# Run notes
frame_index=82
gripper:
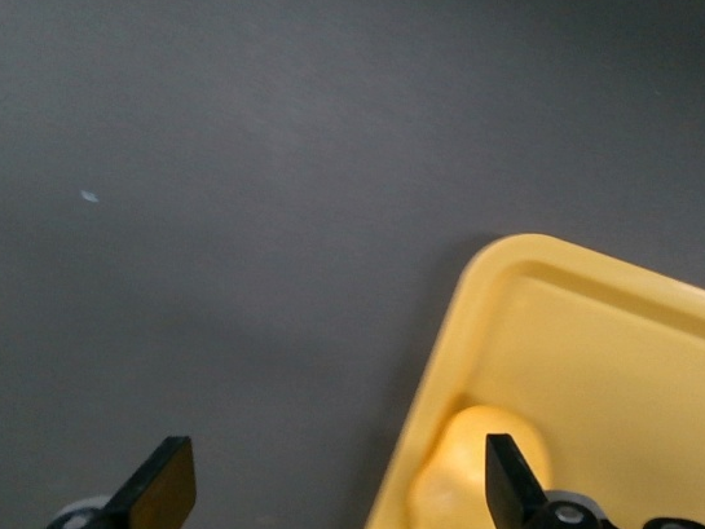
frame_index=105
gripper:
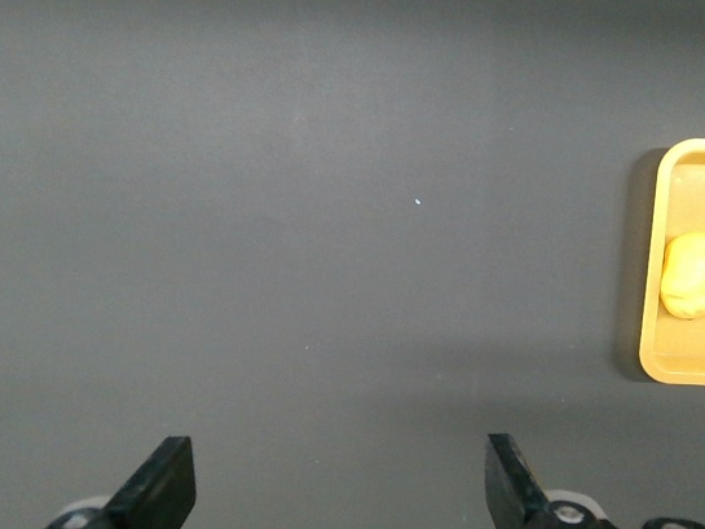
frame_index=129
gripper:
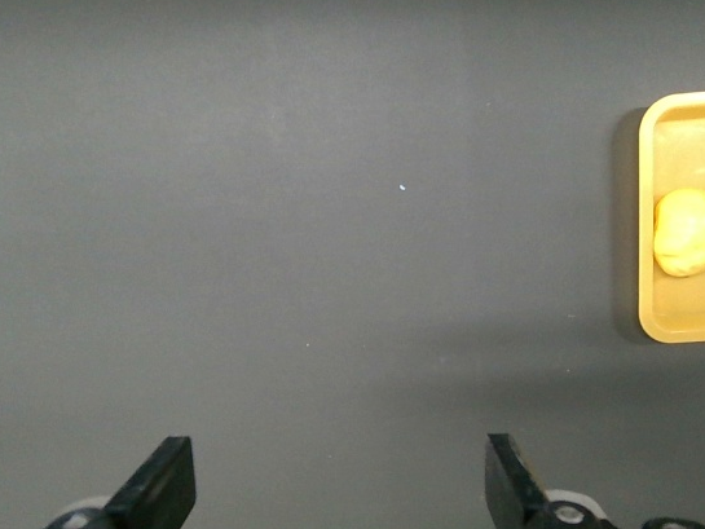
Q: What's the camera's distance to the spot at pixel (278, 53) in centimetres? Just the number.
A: 56.0
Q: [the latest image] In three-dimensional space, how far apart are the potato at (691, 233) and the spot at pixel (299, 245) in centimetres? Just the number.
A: 41.7
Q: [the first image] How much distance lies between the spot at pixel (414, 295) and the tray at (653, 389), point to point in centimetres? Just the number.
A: 14.5
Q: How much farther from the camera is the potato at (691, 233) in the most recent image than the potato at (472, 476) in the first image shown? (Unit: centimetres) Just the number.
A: 24.0
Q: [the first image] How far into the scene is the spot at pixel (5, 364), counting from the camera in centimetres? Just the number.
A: 36.2
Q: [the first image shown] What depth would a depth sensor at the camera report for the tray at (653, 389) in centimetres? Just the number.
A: 27.3
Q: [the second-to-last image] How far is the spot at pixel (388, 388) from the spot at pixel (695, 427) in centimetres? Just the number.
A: 36.5
